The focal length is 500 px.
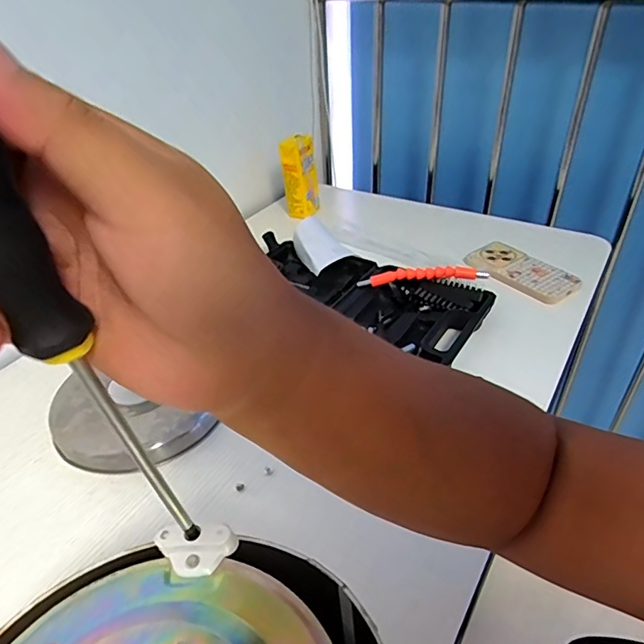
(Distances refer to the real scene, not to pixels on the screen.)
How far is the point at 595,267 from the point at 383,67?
56.5 centimetres

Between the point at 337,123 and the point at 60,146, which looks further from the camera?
the point at 337,123

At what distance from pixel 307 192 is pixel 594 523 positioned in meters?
0.81

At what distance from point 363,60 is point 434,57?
0.576 ft

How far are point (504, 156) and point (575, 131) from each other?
0.16m

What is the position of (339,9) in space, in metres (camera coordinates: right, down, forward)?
(0.037, -0.613, 1.060)

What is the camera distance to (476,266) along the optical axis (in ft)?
2.55

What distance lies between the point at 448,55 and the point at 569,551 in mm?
943

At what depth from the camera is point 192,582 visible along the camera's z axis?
0.22m

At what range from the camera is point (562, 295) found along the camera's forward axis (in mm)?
694

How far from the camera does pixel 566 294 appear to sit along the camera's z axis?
69.8cm

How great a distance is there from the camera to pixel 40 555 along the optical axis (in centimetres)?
42.4

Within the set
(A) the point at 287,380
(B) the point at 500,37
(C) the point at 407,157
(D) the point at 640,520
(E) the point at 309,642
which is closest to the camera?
(A) the point at 287,380

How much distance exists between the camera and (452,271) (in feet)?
2.21

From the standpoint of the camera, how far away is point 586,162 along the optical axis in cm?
111.9

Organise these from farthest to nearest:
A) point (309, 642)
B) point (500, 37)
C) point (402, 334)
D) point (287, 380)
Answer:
point (500, 37) > point (402, 334) > point (309, 642) > point (287, 380)

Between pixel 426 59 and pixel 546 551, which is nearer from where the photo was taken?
pixel 546 551

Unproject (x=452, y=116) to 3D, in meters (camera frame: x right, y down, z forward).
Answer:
(0.261, -0.401, 1.027)

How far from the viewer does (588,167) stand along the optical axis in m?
1.12

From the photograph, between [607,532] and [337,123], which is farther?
[337,123]

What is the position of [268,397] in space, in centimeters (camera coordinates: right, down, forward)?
(-1.8, 2.7, 17.2)

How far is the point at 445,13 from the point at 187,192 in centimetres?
95.9

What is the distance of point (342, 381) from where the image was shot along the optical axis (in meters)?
0.18
